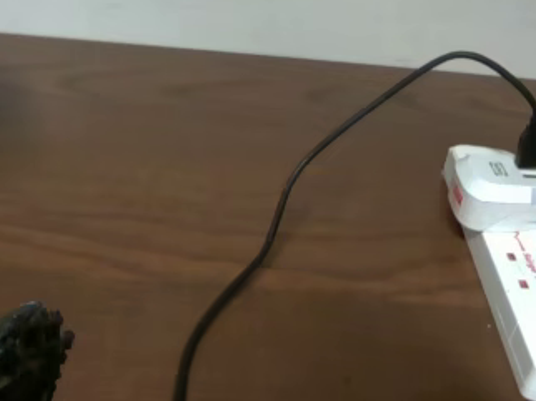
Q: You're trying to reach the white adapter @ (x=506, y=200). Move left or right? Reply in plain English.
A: It's right for the white adapter.
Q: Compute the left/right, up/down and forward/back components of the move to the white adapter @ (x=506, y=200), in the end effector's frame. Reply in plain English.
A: Shift 12.1 cm right, 10.2 cm down and 21.6 cm forward.
